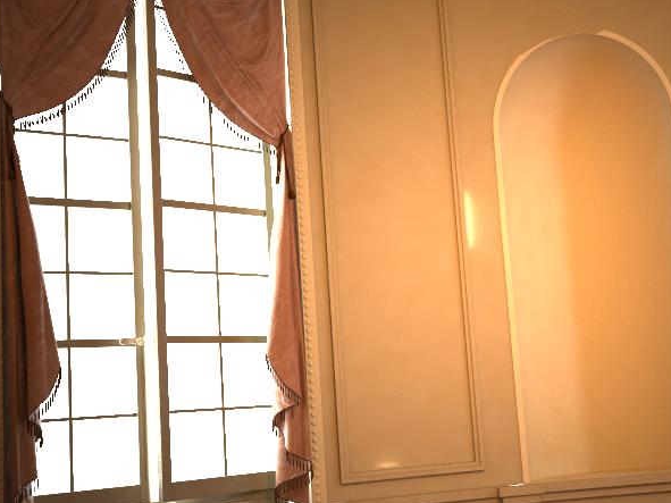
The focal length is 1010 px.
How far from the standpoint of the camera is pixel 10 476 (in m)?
4.14

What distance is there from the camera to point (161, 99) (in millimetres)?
4811

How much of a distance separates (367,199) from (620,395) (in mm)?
1721

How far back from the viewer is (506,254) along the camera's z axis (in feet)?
16.3

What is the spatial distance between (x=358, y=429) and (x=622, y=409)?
1.49 metres

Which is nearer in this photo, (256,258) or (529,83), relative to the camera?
(256,258)

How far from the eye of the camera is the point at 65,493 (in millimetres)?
4370

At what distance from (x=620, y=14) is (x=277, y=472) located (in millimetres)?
2870

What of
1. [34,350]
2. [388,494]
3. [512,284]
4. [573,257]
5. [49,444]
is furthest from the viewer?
[573,257]

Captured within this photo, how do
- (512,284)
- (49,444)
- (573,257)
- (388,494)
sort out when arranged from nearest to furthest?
(49,444), (388,494), (512,284), (573,257)

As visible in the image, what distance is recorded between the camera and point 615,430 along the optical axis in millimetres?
5201

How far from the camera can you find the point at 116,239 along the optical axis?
15.4 feet

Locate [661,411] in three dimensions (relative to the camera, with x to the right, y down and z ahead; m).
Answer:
(1.70, 0.84, 5.09)

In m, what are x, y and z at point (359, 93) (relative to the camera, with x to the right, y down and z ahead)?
(0.12, -0.78, 5.04)

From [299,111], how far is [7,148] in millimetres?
1348

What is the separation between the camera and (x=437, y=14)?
5.17 m

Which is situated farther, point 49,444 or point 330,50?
point 330,50

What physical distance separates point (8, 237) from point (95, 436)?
94 centimetres

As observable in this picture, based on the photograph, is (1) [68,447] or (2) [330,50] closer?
(1) [68,447]

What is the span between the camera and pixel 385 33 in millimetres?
5118

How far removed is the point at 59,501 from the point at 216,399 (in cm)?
78

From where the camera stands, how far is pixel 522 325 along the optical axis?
512 centimetres

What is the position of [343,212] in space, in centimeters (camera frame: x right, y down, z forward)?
(4, -19, 491)
